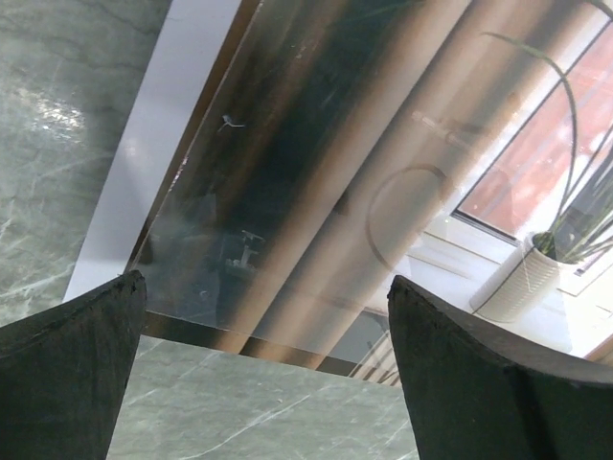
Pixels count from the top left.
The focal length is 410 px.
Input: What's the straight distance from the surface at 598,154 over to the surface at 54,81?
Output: 205 mm
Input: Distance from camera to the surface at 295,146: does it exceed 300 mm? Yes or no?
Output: no
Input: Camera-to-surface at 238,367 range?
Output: 213 mm
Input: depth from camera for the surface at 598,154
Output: 177 mm
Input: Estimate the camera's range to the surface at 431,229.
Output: 181 mm
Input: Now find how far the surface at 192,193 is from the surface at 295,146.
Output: 41 mm
